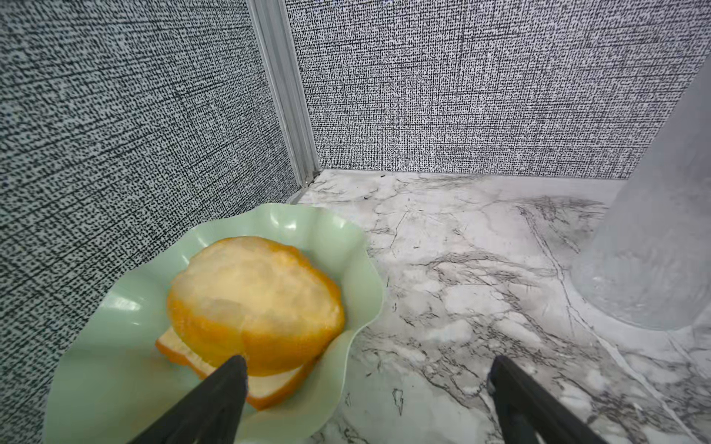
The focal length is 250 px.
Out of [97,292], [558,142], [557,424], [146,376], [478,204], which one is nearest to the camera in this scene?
[557,424]

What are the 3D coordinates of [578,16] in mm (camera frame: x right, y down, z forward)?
(273, -251, 316)

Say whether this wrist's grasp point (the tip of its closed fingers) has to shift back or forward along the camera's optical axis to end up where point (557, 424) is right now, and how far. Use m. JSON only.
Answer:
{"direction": "back", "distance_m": 0.032}

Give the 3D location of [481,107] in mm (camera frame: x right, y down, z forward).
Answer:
(189, -179, 399)

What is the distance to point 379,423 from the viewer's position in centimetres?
17.3

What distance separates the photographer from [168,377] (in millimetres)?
192

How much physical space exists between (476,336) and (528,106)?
34.9 cm

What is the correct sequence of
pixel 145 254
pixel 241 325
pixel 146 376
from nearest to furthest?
1. pixel 241 325
2. pixel 146 376
3. pixel 145 254

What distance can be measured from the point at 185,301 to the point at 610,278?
0.326m

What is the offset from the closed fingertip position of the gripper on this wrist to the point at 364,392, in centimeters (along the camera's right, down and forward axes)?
(0.1, 6.7, 9.3)

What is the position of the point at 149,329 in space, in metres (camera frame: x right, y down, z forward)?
(-0.179, 0.080, 0.206)

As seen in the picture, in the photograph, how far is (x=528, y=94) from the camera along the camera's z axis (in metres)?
0.374

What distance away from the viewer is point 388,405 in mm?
180

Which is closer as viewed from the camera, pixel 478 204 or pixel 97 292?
pixel 97 292

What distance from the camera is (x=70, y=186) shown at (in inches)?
8.10

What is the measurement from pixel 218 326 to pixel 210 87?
299 millimetres

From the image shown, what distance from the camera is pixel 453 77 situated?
0.387 m

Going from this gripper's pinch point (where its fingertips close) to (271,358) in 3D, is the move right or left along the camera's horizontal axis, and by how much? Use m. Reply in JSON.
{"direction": "left", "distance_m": 0.061}

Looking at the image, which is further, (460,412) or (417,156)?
(417,156)

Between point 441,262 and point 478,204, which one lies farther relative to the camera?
point 478,204

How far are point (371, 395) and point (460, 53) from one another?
0.425m

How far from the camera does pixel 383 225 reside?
0.331 meters

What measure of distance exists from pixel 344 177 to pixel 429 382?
1.079 feet

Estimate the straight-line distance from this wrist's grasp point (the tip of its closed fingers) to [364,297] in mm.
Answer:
101

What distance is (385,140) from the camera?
467mm

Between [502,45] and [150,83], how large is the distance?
1.435 ft

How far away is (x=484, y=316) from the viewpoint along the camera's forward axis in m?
0.225
